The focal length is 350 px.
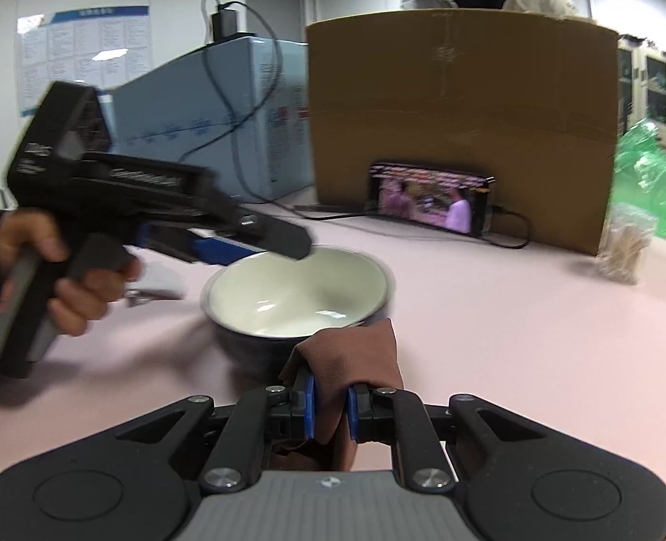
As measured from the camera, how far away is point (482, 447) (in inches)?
2.45

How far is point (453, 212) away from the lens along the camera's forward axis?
1.354 feet

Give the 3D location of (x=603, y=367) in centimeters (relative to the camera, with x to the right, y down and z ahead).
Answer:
(19.4, 6.6, 19.3)

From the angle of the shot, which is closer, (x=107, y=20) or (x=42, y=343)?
(x=42, y=343)

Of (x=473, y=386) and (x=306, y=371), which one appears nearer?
(x=306, y=371)

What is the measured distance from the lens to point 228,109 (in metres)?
0.515

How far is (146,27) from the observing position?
210.7 cm

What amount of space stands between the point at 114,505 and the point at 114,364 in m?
0.227

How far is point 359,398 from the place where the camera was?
99 millimetres

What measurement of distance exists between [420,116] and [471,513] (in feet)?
1.432

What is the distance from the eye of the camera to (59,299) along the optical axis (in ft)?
0.550

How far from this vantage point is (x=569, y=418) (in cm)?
16.2

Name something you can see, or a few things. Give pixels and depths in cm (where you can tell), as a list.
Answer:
- bowl (298, 293): 23.9 cm
- brown cloth (351, 355): 11.6 cm
- green bag (650, 188)

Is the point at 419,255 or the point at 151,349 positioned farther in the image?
the point at 419,255

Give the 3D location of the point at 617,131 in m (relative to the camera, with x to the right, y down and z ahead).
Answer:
(0.314, -0.159, 0.277)

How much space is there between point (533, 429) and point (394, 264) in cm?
28.6

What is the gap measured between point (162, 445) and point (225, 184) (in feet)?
1.896

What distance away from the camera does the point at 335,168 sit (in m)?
0.501
